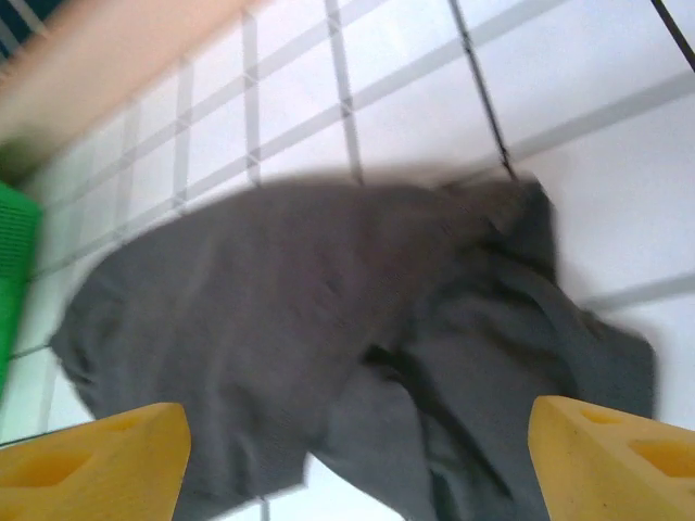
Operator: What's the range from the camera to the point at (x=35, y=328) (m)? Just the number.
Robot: 0.518
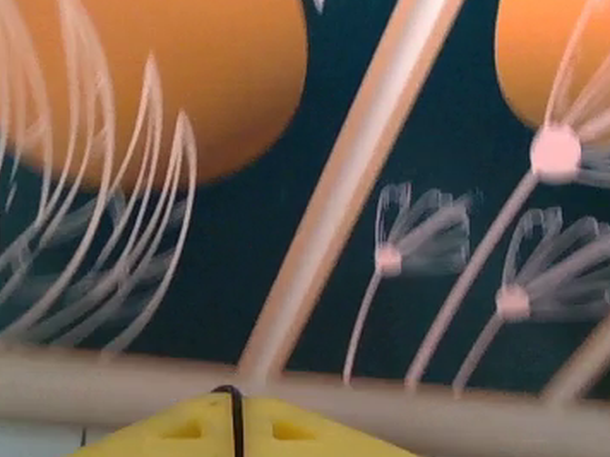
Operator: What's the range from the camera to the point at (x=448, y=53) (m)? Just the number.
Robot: 0.487
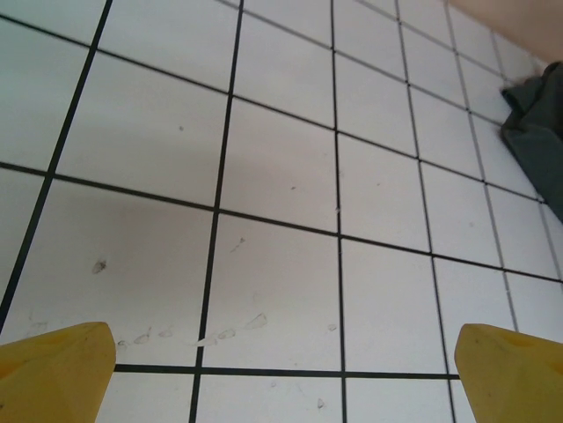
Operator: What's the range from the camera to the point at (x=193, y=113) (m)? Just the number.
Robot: 0.255
